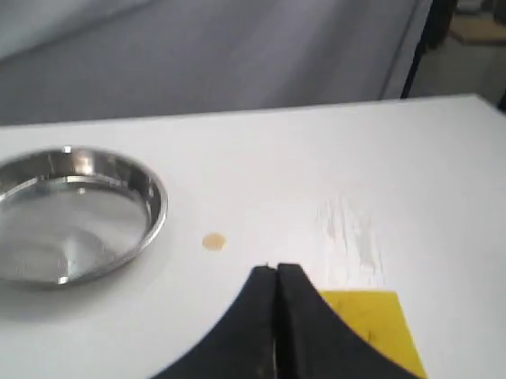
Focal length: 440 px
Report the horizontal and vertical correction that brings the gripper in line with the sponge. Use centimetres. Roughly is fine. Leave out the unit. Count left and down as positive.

(-10, 18)

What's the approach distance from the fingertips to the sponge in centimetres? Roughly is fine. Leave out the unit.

24

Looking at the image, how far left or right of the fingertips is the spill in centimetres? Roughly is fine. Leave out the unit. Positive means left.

7

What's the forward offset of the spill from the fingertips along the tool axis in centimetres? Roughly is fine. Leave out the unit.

39

